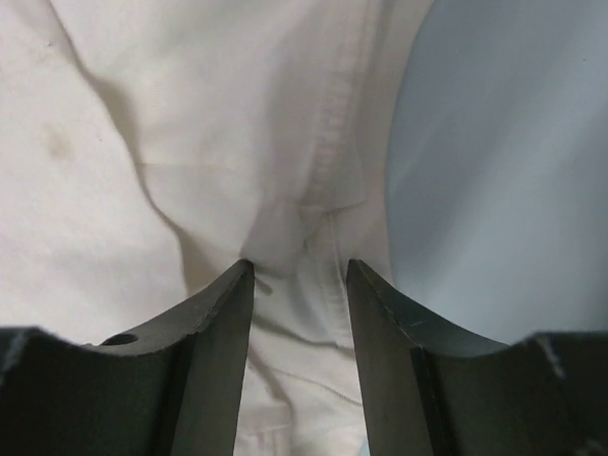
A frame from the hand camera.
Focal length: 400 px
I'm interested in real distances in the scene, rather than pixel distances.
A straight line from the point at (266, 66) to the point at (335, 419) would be 165 mm long.
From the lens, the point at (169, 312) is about 95 mm away.
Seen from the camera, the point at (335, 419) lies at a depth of 197 mm.
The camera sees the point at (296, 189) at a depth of 143 mm.
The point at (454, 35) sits 116 mm from the camera.
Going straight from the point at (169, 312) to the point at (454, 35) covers 111 mm.
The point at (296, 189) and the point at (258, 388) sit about 104 mm from each other.
